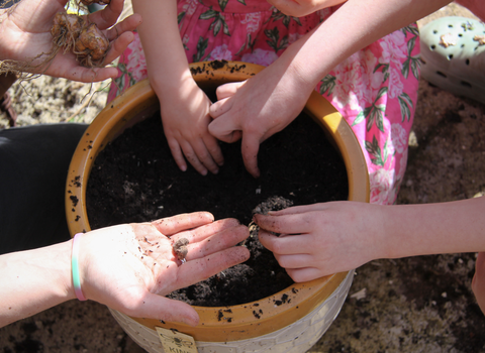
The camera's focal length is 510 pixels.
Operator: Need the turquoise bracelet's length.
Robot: 0.06 metres
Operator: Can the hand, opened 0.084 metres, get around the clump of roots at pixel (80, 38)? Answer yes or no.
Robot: Yes
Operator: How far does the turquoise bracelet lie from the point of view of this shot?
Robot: 0.49 metres
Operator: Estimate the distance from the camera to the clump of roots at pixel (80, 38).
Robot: 0.56 metres
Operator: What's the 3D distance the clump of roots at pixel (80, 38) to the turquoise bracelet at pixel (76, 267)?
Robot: 0.25 metres
